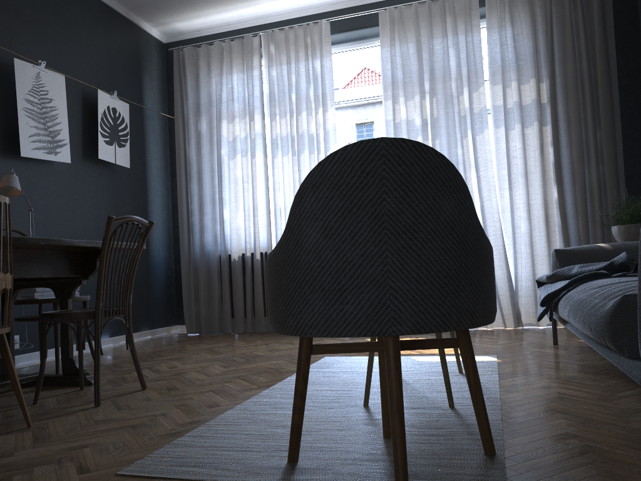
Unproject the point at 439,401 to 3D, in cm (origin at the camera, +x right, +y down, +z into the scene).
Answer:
(45, 58, 211)

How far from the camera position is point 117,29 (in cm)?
495

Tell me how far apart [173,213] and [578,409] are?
176 inches

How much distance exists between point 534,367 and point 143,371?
7.04 ft

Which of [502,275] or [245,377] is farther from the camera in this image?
[502,275]

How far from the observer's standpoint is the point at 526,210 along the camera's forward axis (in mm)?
4447

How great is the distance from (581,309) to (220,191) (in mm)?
3774

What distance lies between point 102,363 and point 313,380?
1715mm

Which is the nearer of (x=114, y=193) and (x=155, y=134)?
(x=114, y=193)

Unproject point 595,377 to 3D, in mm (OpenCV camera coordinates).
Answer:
(1191, 554, 2403)

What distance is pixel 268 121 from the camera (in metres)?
5.11

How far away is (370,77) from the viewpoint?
5251 mm

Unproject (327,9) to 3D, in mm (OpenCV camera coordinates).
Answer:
(67, -2229, 5151)

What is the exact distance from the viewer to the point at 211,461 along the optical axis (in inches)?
60.9

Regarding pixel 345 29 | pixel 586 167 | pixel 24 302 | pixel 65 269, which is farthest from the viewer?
pixel 345 29

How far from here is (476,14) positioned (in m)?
4.60

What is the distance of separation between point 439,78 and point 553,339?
2403mm

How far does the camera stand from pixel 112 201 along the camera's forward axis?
4.73 meters

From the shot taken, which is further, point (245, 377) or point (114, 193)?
point (114, 193)

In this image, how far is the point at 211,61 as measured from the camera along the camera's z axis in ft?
17.6

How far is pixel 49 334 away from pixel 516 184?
370 centimetres

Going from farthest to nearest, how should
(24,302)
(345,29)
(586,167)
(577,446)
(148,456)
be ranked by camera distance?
(345,29) → (586,167) → (24,302) → (148,456) → (577,446)

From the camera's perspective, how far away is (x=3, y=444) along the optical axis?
6.05 feet
